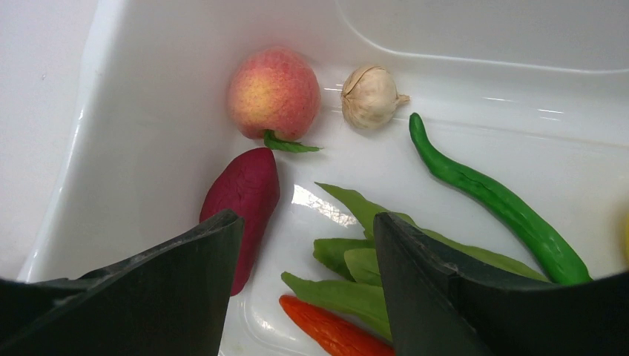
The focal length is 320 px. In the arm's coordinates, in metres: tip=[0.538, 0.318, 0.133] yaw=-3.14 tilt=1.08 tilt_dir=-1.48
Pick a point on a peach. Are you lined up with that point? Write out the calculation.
Peach: at (274, 94)
Where the gripper would land, going straight down: (329, 227)
Error right in the image ≈ -0.031 m
Error up in the image ≈ 0.085 m
Image right, in the arm's axes = (cos(yaw), sin(yaw)) = (cos(-3.14), sin(-3.14)) = (-1.000, -0.002)
Image up, in the arm's axes = (-sin(yaw), cos(yaw)) = (0.002, -1.000)
Move = error right × image right + error up × image up = -0.031 × (-1.000, -0.002) + 0.085 × (0.002, -1.000) = (0.031, -0.085) m
New position = tip + move = (0.538, 0.318) + (0.031, -0.085) = (0.569, 0.233) m
Distance to move = √(0.031² + (-0.085)²) = 0.090 m
Lined up (within 0.02 m)? 0.090 ≥ 0.02, so no
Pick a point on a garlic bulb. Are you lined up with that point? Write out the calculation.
Garlic bulb: at (372, 99)
Where the gripper would land, going straight down: (329, 227)
Error right in the image ≈ 0.035 m
Error up in the image ≈ 0.088 m
Image right, in the arm's axes = (cos(yaw), sin(yaw)) = (cos(-3.14), sin(-3.14)) = (-1.000, -0.002)
Image up, in the arm's axes = (-sin(yaw), cos(yaw)) = (0.002, -1.000)
Move = error right × image right + error up × image up = 0.035 × (-1.000, -0.002) + 0.088 × (0.002, -1.000) = (-0.035, -0.088) m
New position = tip + move = (0.538, 0.318) + (-0.035, -0.088) = (0.503, 0.230) m
Distance to move = √((-0.035)² + (-0.088)²) = 0.095 m
Lined up (within 0.02 m)? 0.095 ≥ 0.02, so no
